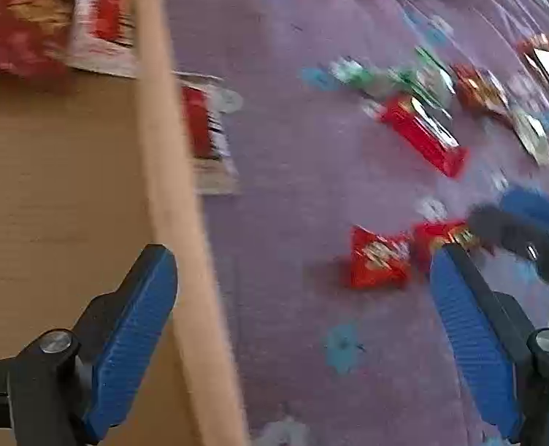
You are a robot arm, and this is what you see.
Compare point (367, 168) with point (19, 36): which one is closer to the camera?
Answer:
point (19, 36)
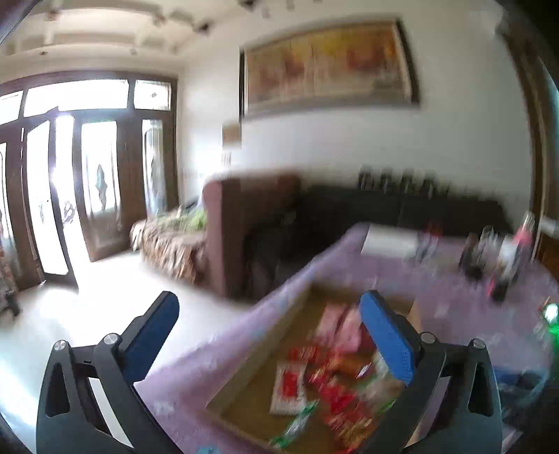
Compare point (207, 311) with point (279, 357): which one is closer to the camera?
Answer:
point (279, 357)
